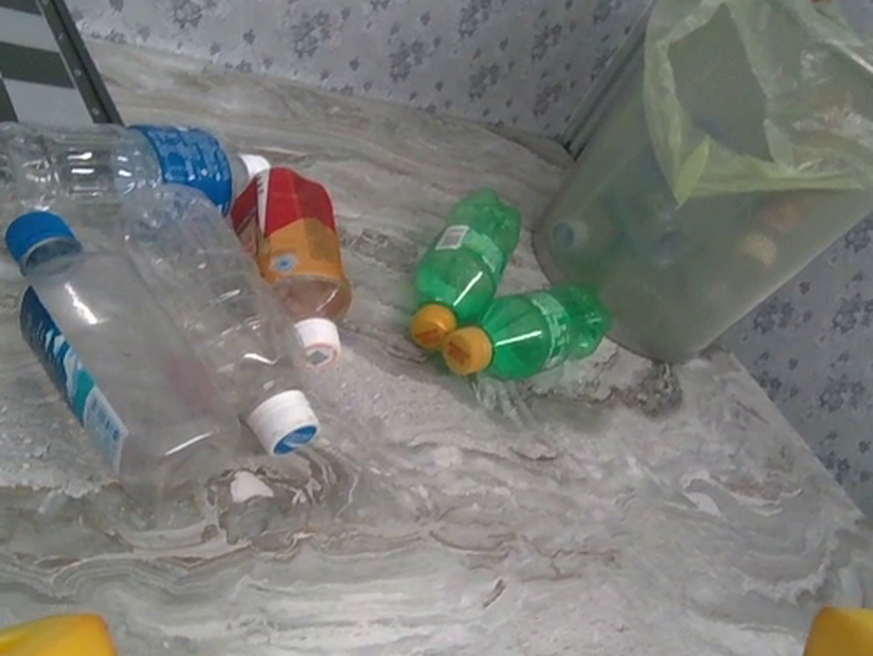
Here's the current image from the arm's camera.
**Of the green bottle at (462, 266) and the blue-labelled bottle at (130, 377), is the blue-labelled bottle at (130, 377) the one that isn't nearer the camera?**
no

**If the green bottle at (462, 266) and the blue-labelled bottle at (130, 377) were slid sideways until both sat on one line of sight from the camera, which would block the view of the other, the green bottle at (462, 266) or the blue-labelled bottle at (130, 377)?**
the blue-labelled bottle

**If you scanned the image starting at its left edge, which would you reach last, the green bottle at (462, 266) or the blue cap at (34, 227)?**
the green bottle

**From the camera's view, to sweep the blue cap at (34, 227) away from the gripper, do you sweep to the left?**
yes

**Seen from the camera, does reaching the blue-labelled bottle at (130, 377) from its left put the hand between the green bottle at (462, 266) and the blue-labelled bottle at (130, 377)?**
no

